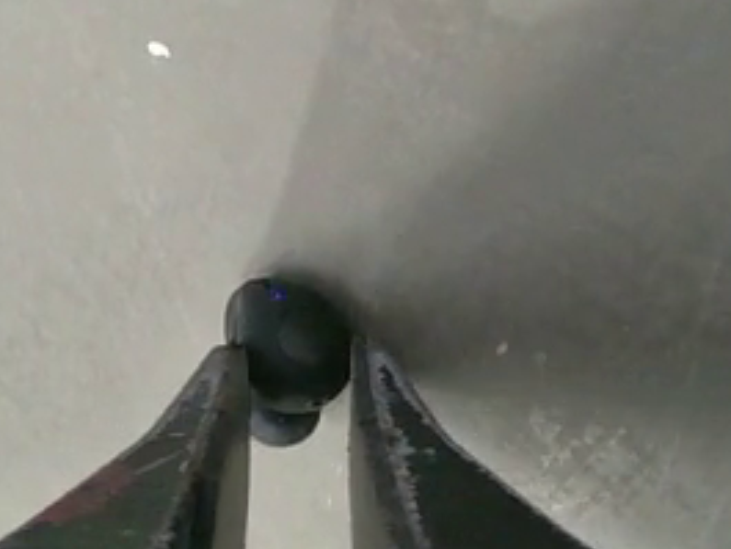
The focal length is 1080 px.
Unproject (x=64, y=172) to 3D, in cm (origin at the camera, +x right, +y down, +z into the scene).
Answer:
(-5.1, -1.7, 18.2)

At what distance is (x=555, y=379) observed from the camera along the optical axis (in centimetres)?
13.4

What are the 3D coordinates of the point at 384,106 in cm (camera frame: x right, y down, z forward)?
(0.2, -2.0, 13.0)

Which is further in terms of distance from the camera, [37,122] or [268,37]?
[37,122]

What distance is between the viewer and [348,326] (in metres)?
0.154

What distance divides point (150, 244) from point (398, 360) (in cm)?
5.0

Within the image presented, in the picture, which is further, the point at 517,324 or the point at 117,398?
the point at 117,398

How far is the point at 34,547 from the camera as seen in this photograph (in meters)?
0.081

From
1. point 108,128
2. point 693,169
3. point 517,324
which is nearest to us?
point 693,169

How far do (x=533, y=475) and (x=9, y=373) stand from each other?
0.135 meters

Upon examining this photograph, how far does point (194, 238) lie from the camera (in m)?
0.168

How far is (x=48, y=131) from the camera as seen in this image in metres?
0.179

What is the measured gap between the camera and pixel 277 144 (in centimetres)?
14.5

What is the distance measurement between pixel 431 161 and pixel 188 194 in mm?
48

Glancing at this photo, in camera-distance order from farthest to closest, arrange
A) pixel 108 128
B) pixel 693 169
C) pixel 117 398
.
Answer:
pixel 117 398, pixel 108 128, pixel 693 169

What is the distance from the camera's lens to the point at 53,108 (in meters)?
0.175

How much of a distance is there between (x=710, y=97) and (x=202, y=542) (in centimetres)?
6.2

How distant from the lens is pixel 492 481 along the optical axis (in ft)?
0.321

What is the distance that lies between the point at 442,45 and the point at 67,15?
6.9cm

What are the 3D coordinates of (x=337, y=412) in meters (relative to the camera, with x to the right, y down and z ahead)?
(-0.004, 0.021, 0.166)

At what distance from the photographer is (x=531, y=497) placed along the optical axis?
0.148 metres

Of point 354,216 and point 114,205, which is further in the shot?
point 114,205
